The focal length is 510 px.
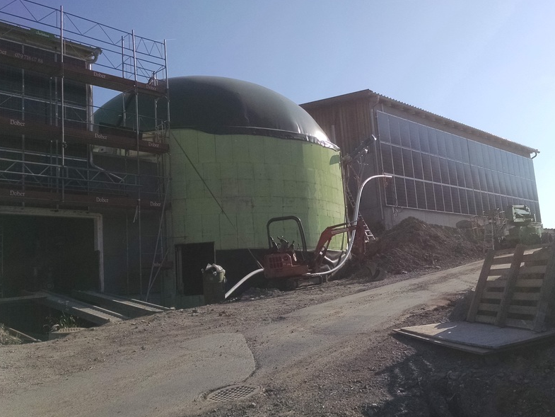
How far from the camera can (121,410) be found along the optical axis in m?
6.49

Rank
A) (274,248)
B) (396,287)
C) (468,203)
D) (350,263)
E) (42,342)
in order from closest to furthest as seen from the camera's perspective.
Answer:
(42,342), (396,287), (274,248), (350,263), (468,203)

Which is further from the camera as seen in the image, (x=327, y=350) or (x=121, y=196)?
(x=121, y=196)

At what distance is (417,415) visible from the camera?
566cm

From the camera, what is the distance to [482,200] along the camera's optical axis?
129ft

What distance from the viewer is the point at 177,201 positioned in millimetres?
21779

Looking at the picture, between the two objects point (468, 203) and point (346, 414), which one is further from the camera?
point (468, 203)

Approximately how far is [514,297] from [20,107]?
1812 cm

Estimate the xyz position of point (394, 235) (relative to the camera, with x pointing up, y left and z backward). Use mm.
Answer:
(-1308, -5699, -24786)

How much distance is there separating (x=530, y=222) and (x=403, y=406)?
54.4ft

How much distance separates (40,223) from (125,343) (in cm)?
1403

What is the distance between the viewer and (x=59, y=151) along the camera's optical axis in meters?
19.9

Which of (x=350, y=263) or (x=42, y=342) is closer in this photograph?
(x=42, y=342)

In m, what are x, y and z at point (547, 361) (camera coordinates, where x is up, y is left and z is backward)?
(-1.82, -3.21, -5.93)

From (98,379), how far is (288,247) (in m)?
12.1

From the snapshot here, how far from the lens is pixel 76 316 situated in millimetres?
16531

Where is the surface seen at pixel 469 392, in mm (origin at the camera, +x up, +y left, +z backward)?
(-2134, -2233, -5846)

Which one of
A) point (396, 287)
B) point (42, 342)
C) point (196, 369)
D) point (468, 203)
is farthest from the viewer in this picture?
point (468, 203)

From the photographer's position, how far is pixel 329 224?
24311 millimetres

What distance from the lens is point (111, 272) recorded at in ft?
66.7

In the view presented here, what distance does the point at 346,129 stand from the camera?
31.8 meters

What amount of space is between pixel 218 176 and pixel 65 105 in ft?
20.8

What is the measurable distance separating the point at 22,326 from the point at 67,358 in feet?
33.2
